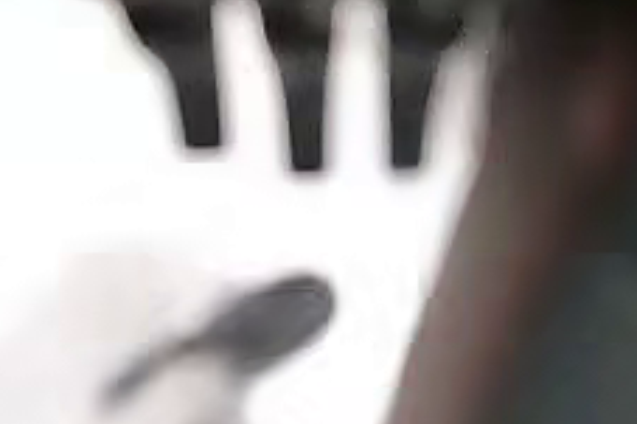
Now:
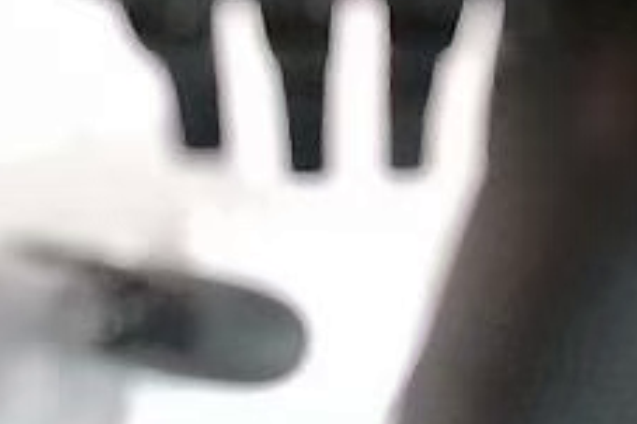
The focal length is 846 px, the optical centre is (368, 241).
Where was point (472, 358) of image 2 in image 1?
on the gripper
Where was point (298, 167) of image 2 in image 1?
on the gripper
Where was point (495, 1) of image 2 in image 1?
on the gripper
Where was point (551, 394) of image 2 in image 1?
on the gripper
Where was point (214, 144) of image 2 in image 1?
on the gripper
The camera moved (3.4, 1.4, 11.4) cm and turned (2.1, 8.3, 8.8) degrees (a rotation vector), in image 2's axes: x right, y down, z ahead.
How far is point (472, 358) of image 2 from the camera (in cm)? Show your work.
Match in image 1: it moves with the camera, so can't triangulate
Depth ≈ 7.8 cm
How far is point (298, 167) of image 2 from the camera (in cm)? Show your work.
Match in image 1: it moves with the camera, so can't triangulate
Depth ≈ 16.4 cm
